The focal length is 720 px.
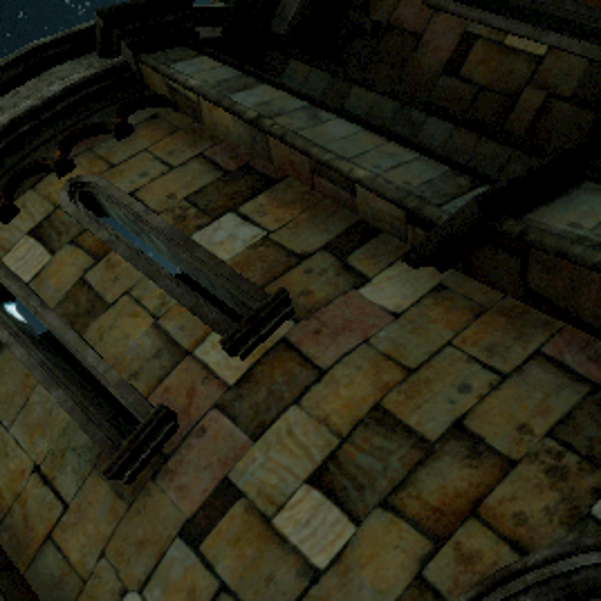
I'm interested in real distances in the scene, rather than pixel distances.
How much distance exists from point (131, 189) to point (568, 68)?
3683 mm

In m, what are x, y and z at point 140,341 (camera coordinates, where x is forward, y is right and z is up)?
(4.99, -1.02, -0.31)

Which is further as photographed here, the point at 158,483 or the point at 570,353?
the point at 158,483

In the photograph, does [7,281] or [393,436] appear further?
[7,281]

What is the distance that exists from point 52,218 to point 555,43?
432 centimetres

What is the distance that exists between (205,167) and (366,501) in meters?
3.46

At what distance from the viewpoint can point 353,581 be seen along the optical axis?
3.31 metres

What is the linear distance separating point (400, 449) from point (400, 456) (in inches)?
1.6

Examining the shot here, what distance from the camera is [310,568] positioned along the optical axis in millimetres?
3467

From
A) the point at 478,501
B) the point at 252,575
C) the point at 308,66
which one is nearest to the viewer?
the point at 478,501

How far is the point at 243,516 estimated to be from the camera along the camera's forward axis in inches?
152

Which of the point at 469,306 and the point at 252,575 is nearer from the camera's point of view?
the point at 252,575

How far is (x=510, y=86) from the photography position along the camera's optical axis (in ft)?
20.9

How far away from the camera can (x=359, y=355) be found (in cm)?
423

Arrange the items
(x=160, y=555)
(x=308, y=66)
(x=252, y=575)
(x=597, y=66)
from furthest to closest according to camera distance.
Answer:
(x=308, y=66)
(x=597, y=66)
(x=160, y=555)
(x=252, y=575)

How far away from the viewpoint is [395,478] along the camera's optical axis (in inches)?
140

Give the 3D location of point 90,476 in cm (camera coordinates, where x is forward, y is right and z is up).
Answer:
(463, -128, -112)

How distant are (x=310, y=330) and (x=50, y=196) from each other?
2.93m

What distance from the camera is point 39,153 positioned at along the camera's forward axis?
22.0 feet

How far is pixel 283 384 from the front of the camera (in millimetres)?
4300

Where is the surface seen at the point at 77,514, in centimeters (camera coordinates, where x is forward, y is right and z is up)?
(457, -135, -135)

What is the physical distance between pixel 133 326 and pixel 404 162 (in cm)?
217

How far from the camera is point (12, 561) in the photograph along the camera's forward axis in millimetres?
4738
